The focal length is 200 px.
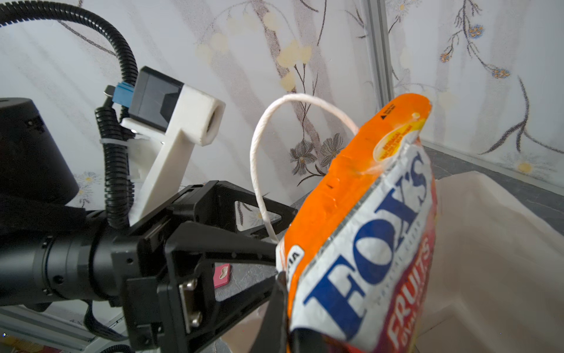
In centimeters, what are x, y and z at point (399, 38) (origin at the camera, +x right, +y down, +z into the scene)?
(26.8, -29.7, 48.6)

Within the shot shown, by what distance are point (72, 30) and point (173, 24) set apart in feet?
0.485

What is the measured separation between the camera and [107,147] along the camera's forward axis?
0.392 ft

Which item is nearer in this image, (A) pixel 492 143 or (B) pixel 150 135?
(B) pixel 150 135

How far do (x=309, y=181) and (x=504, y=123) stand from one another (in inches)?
17.70

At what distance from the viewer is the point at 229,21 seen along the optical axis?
394 mm

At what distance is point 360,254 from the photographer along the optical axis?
66 millimetres

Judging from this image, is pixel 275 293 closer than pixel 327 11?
Yes

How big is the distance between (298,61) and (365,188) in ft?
1.534

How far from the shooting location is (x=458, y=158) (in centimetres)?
46.8

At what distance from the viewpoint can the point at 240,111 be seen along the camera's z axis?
46.9cm

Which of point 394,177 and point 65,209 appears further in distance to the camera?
point 65,209

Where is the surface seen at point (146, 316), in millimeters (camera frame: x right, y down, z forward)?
(-76, 73, 106)

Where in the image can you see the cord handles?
[254, 152]

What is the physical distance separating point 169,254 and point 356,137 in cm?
10.7

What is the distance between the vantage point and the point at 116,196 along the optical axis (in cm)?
11.6

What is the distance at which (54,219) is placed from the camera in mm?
122

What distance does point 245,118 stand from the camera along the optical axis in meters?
0.480
